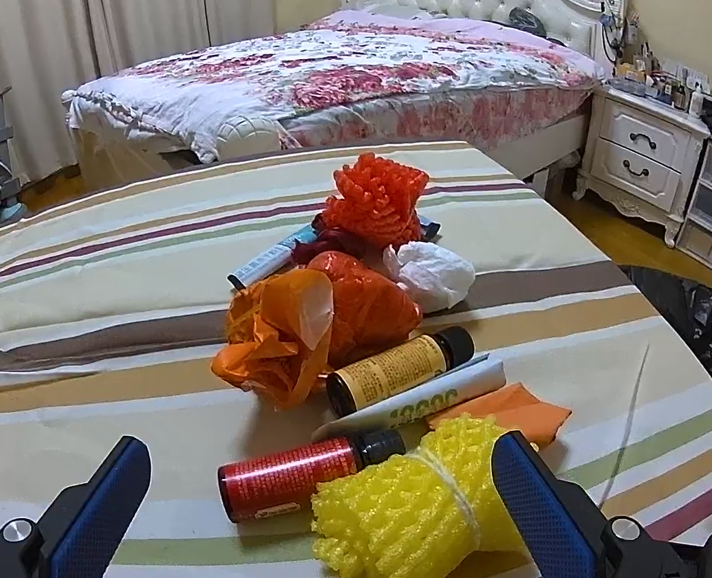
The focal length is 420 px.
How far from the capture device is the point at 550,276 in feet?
0.850

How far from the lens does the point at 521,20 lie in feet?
5.594

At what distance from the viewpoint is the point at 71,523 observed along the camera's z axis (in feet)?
0.200

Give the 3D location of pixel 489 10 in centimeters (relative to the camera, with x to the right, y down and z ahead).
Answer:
(75.4, -152.4, 185.6)

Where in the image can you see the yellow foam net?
(410, 515)

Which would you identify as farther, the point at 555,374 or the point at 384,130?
the point at 384,130

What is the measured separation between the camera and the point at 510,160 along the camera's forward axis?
118.7 centimetres

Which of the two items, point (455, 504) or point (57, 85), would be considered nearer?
point (455, 504)

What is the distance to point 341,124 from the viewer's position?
2.241 ft

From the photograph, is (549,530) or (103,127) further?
(103,127)

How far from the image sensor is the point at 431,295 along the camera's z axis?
0.695 feet

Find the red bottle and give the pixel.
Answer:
[293, 478]

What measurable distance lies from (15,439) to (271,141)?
484 mm

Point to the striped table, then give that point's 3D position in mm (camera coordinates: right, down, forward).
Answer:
[52, 302], at (-221, 6, 252)

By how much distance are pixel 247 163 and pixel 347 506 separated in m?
0.388

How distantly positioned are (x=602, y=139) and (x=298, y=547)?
6.254 feet

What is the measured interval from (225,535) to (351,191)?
0.586 feet

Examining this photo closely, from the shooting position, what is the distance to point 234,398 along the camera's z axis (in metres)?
0.190

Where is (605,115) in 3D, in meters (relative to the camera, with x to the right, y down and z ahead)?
(1.060, -0.744, 1.447)

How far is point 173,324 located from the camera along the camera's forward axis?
0.231 meters
